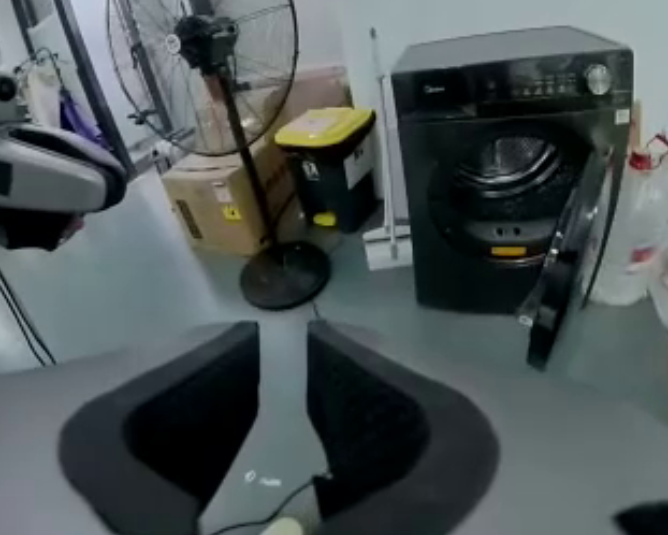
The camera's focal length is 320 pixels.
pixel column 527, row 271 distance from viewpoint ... 38 in
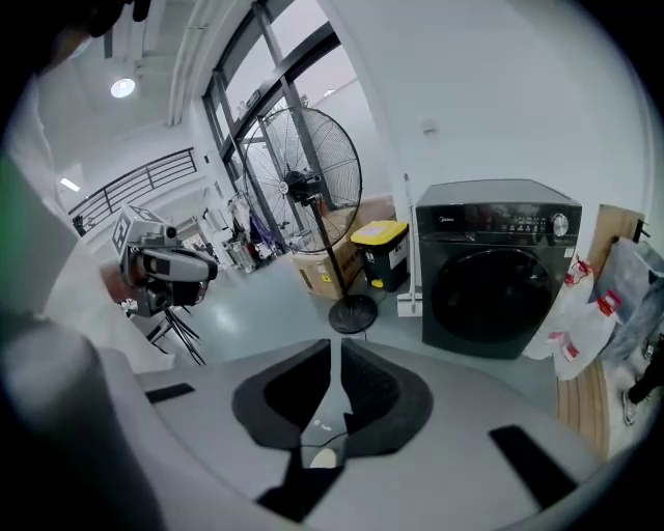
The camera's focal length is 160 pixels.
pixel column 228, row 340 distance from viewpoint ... 57 in
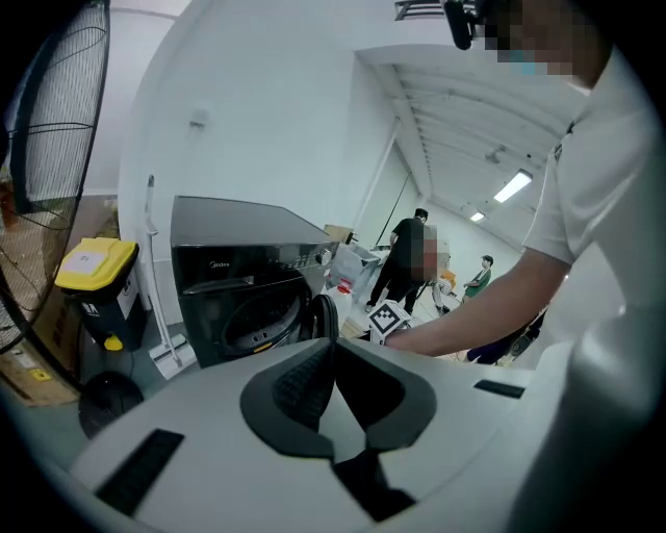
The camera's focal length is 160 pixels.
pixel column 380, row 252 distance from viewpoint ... 163 in
